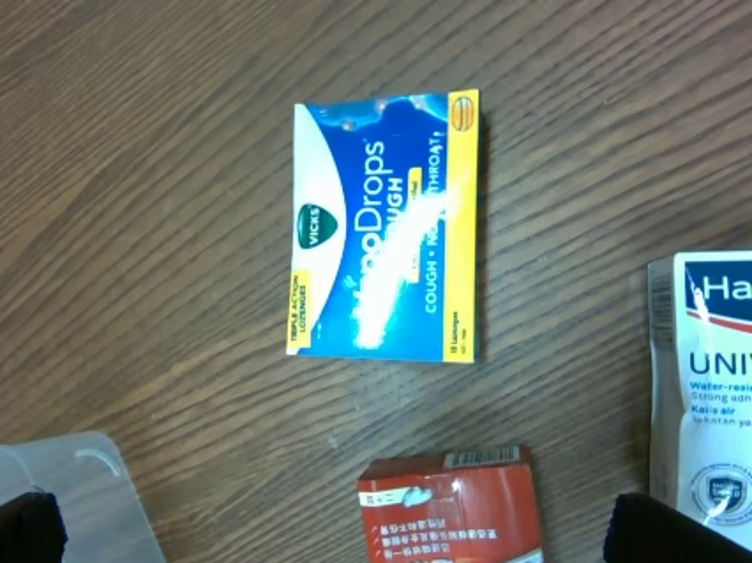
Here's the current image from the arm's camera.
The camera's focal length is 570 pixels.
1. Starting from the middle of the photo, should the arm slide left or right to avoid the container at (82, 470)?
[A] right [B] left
[A] right
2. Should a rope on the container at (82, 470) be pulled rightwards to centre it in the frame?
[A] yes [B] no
[A] yes
